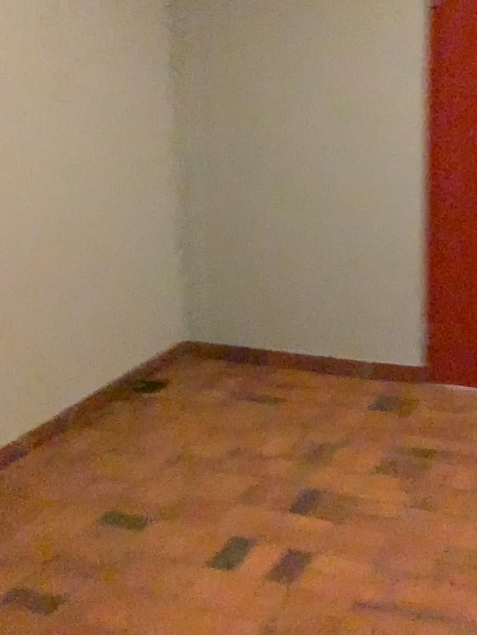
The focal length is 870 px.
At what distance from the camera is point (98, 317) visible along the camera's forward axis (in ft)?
13.8

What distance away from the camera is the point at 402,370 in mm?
4472

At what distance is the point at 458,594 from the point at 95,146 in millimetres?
2461

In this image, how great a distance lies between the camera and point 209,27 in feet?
14.2

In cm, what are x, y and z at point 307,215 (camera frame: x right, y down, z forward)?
(36, -52, 444)

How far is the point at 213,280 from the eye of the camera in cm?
476

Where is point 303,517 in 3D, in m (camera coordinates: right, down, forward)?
(0.23, 0.71, 3.17)

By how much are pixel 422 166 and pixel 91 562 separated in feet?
7.72

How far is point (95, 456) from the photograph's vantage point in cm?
370

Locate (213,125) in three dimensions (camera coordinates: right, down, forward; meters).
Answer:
(-0.13, -1.01, 4.51)

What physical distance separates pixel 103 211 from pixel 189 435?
3.67 feet

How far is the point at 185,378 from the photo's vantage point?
4498 millimetres

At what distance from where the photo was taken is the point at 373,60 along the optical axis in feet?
13.3

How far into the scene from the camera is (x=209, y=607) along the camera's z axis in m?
2.68

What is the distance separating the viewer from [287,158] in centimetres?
441

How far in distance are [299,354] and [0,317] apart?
5.64 feet
